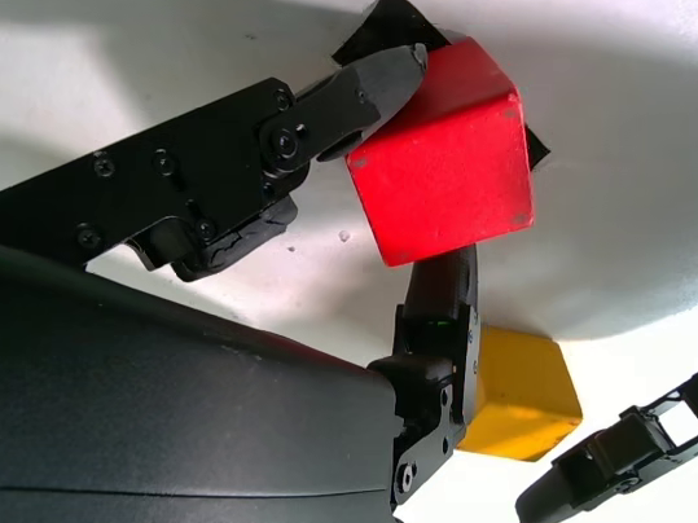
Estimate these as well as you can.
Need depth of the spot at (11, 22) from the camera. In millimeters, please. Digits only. 165
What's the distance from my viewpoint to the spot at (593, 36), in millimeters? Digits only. 159
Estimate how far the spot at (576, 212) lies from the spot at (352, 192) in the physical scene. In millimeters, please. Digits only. 91
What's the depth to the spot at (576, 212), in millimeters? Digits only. 205
